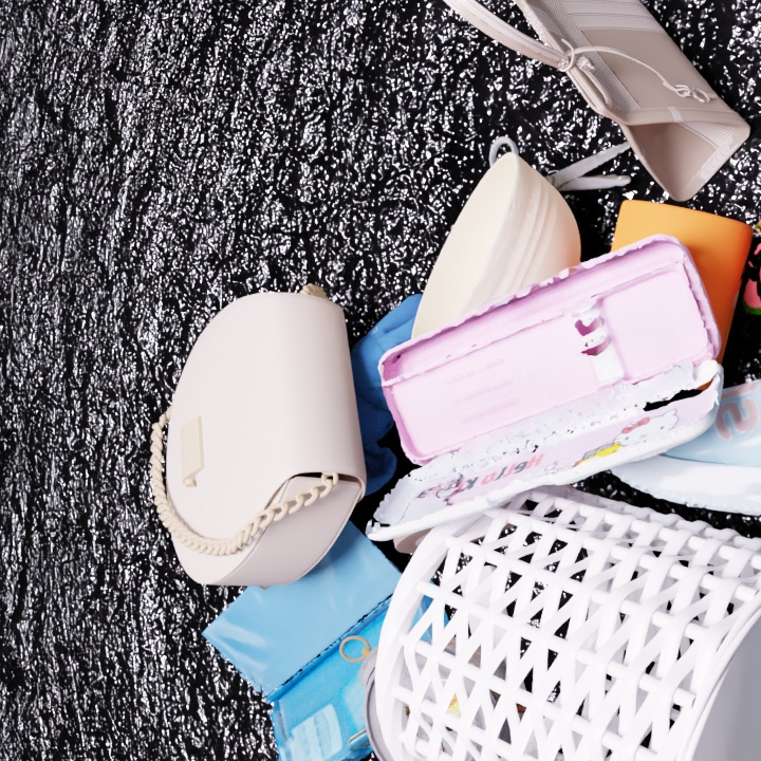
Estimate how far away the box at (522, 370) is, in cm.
51.0
